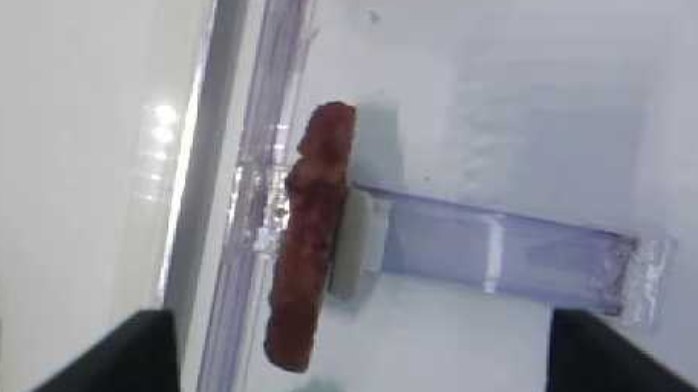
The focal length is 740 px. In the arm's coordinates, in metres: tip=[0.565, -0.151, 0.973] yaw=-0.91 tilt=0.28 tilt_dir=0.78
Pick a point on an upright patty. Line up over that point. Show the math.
Upright patty: pixel (306, 259)
Spot straight below the gripper: (372, 235)
Error right in the image ≈ -0.019 m
Error up in the image ≈ 0.001 m
Image right, in the arm's axes = (cos(yaw), sin(yaw)) = (cos(-0.91), sin(-0.91)) = (0.614, -0.790)
Image up, in the arm's axes = (-sin(yaw), cos(yaw)) = (0.790, 0.614)
Move = error right × image right + error up × image up = -0.019 × (0.614, -0.790) + 0.001 × (0.790, 0.614) = (-0.011, 0.016) m
Goal = tip + move = (0.565, -0.151) + (-0.011, 0.016) = (0.554, -0.135) m
Distance to move = √((-0.011)² + 0.016²) = 0.019 m
Lined up already (within 0.02 m)? 0.019 < 0.02, so yes
